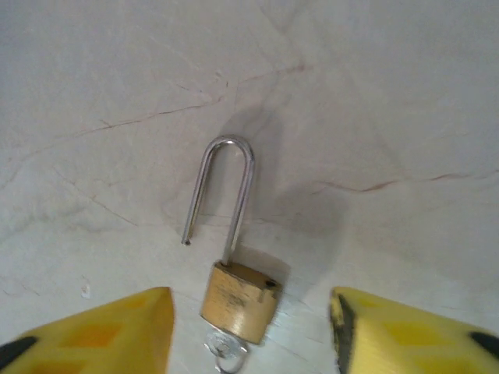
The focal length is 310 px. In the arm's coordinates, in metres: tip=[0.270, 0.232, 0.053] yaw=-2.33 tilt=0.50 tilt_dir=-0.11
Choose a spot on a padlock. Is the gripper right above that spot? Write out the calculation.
Padlock: at (242, 298)
Going straight down, the gripper lands at: (279, 264)
Offset right in the picture ~ -0.011 m
Offset up in the picture ~ -0.010 m
Picture right, in the arm's axes = (cos(yaw), sin(yaw)) = (cos(-2.33), sin(-2.33)) = (-0.688, -0.725)
Picture up, in the arm's axes = (-sin(yaw), cos(yaw)) = (0.725, -0.688)
Move = offset right * picture right + offset up * picture up = -0.011 * (-0.688, -0.725) + (-0.010) * (0.725, -0.688) = (0.000, 0.015) m
Target = tip + move = (0.270, 0.232) + (0.000, 0.015) = (0.270, 0.247) m
Length of the move = sqrt(0.000**2 + 0.015**2) = 0.015 m
Lined up (within 0.02 m)? 0.015 < 0.02, so yes
